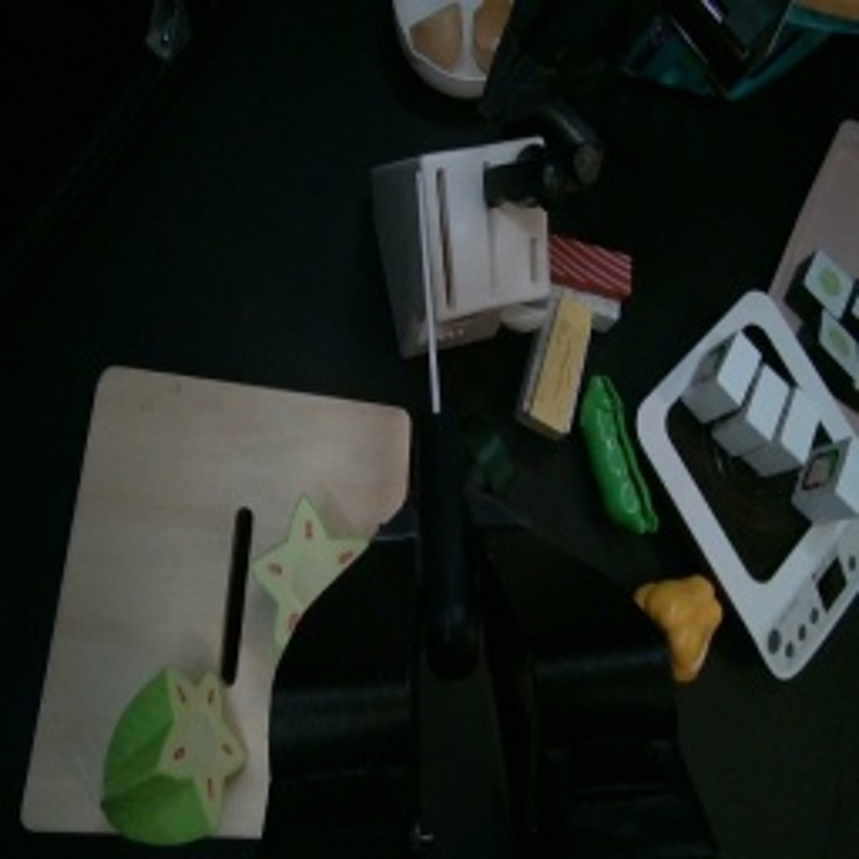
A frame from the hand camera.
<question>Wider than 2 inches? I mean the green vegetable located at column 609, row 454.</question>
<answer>No</answer>
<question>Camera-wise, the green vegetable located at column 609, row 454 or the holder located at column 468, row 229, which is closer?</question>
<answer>The holder</answer>
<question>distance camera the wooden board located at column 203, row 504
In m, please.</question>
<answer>0.229 meters</answer>
